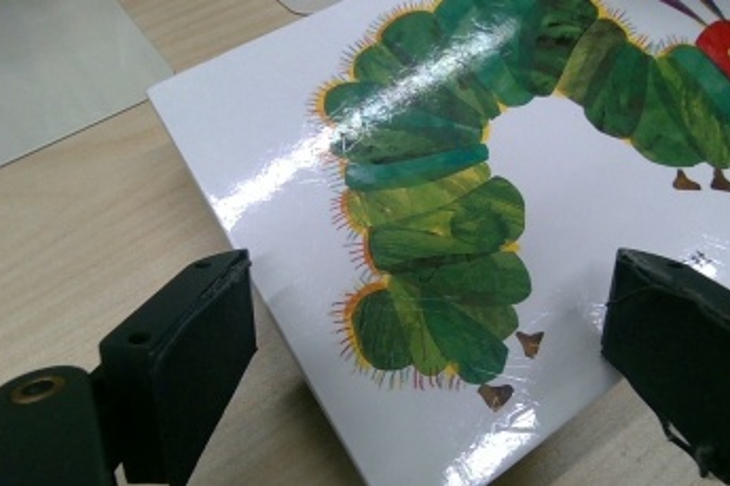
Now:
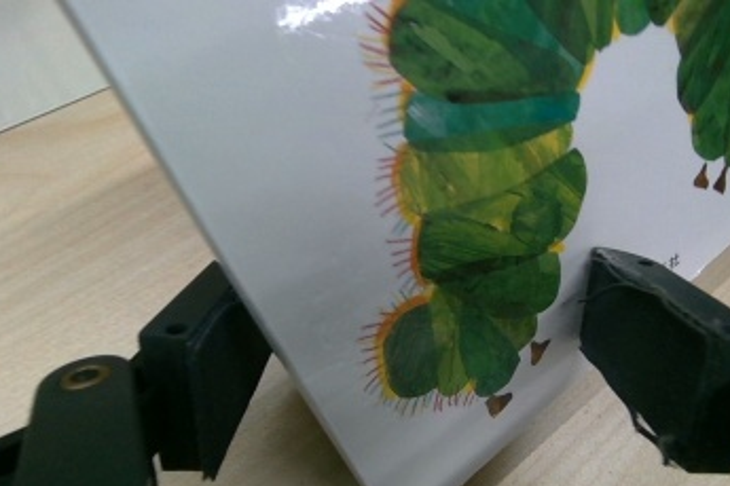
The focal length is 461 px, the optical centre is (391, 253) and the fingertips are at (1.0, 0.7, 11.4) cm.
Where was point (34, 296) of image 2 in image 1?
[59, 317]
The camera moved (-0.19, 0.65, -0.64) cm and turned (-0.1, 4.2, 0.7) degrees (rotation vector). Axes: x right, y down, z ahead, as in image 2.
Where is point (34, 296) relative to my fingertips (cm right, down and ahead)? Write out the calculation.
In image 1: (59, 317)
Lens distortion: small
With the camera's turn undone = (59, 317) rotated by (0.1, -4.2, -0.7) degrees = (6, 324)
Shift in x = 6 - 34 = -28 px
Pixels from centre = 6 - 391 = -385 px
Depth = (focal length * move right - pixels from centre * move ahead) / shift = (461 * (-0.19) - (-385) * (-0.64)) / (-28) = (-87.59 - 246.4) / (-28) = -333.99 / (-28) = 11.9 cm
Right of the camera = (x - centre x) * depth / focal length = (34 - 391) * 11.9 / 461 = -9.2 cm
Down from the camera = (y - centre y) * depth / focal length = (296 - 253) * 11.9 / 461 = 1.1 cm
Offset = (right, down, depth) - fingertips = (-9.2, 1.1, 11.9) - (1.0, 0.7, 11.4) = (-10.2, 0.4, 0.5) cm
Between the fingers? no
